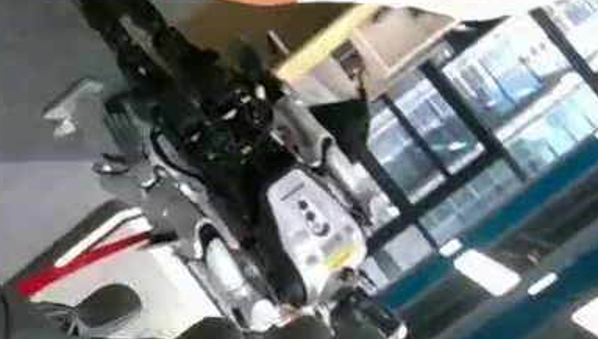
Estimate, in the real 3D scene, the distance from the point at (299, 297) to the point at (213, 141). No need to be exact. 0.6 m
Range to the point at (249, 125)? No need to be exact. 2.2 m
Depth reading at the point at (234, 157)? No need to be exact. 2.2 m
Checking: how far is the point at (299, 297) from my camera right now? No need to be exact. 2.1 m
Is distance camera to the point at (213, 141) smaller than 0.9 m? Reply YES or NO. NO
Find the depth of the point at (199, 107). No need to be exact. 2.2 m
